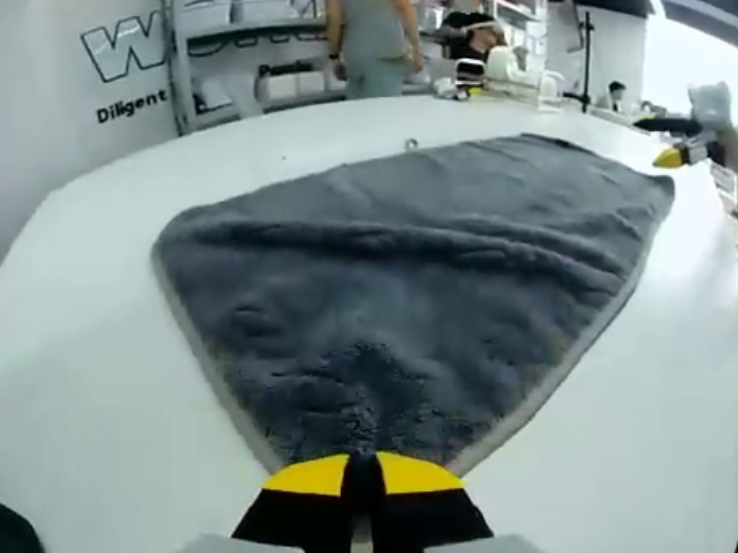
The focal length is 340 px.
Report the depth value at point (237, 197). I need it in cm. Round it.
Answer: ~32 centimetres.
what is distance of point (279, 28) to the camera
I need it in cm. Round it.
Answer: ~222 centimetres.
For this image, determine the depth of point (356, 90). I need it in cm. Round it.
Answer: ~190 centimetres.
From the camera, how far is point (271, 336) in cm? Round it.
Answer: ~17 centimetres.
